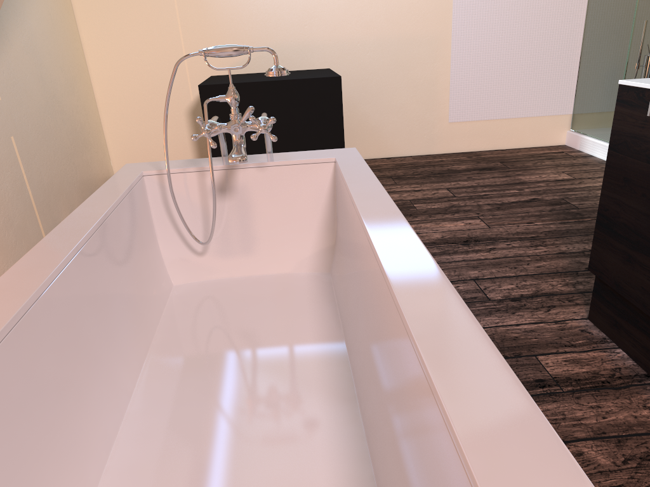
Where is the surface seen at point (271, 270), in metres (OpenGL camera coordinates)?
(-0.18, -0.02, -1.90)

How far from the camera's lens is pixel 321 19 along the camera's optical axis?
4.36 metres

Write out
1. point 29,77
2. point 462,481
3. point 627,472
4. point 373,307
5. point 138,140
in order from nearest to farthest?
point 462,481, point 373,307, point 627,472, point 29,77, point 138,140

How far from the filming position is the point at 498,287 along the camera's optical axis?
93.8 inches

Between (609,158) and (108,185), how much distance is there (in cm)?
157

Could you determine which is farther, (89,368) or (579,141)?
(579,141)

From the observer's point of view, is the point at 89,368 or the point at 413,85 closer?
the point at 89,368

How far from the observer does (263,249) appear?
6.23 ft

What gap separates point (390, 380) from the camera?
0.99m

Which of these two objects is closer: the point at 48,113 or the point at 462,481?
the point at 462,481

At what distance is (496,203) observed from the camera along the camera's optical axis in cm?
346

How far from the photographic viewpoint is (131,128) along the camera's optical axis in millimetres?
4558

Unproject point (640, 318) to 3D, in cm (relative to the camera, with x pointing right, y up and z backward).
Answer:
(99, -16, -177)

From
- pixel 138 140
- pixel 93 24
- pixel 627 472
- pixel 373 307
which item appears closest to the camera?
pixel 373 307

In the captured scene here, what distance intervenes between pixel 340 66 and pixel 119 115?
1818 millimetres

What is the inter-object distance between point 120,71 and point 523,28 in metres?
3.21

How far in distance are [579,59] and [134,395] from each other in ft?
15.2

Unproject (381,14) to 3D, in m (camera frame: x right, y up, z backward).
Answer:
(0.44, 1.96, -4.38)

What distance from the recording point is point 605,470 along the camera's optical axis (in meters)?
1.42

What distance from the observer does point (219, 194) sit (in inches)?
73.0

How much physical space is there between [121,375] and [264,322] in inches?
16.9

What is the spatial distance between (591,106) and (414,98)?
55.3 inches

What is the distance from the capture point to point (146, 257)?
1710 millimetres
